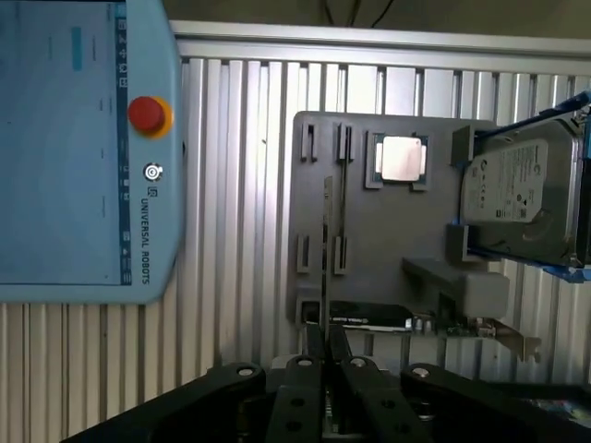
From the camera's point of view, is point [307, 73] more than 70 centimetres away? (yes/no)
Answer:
No.
